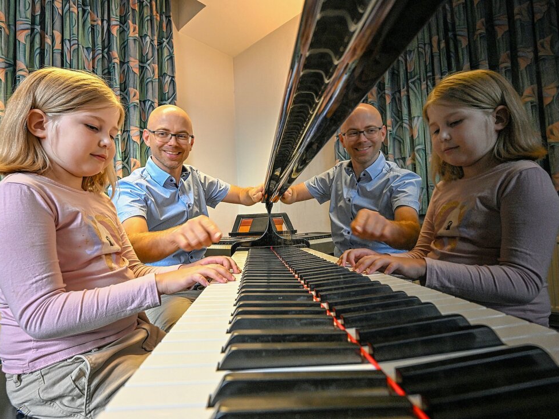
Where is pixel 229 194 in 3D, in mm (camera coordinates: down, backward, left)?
(-63, -1441, 212)

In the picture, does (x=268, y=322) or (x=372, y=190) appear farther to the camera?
(x=372, y=190)

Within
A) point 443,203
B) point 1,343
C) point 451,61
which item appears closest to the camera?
point 451,61

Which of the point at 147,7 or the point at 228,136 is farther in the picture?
the point at 228,136

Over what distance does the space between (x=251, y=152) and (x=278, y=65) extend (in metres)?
0.61

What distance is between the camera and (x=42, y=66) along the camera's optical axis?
1454 mm

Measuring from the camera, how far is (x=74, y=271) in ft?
1.72

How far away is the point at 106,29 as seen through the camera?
5.52 feet

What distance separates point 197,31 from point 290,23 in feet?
2.18

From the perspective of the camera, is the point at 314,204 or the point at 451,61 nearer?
the point at 451,61

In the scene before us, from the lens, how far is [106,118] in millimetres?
586

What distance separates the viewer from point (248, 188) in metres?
1.45

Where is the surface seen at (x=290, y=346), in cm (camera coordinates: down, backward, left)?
(9, -22, -1)

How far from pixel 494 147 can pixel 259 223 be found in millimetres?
1318

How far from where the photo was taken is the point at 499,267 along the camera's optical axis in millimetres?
213

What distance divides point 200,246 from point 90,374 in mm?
282

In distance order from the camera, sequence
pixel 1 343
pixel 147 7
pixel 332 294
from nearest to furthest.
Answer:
1. pixel 332 294
2. pixel 1 343
3. pixel 147 7

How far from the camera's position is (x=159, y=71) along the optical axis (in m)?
1.95

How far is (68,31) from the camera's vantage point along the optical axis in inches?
59.4

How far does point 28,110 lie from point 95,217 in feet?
0.65

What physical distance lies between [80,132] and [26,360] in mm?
348

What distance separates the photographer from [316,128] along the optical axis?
1.00 feet

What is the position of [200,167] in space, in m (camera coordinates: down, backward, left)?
(-0.28, -2.24, 0.53)
